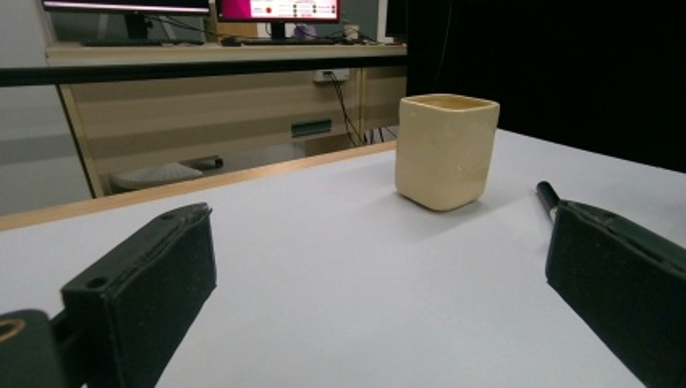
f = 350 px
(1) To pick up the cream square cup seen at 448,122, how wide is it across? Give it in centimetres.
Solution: 10.0 centimetres.
